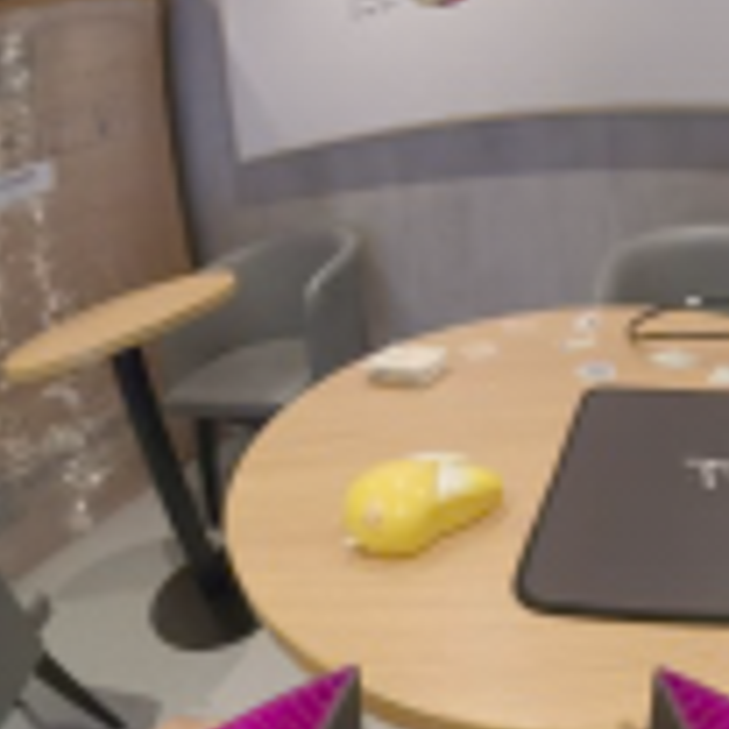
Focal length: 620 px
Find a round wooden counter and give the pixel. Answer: 633,647
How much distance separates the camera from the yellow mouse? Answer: 0.33 metres
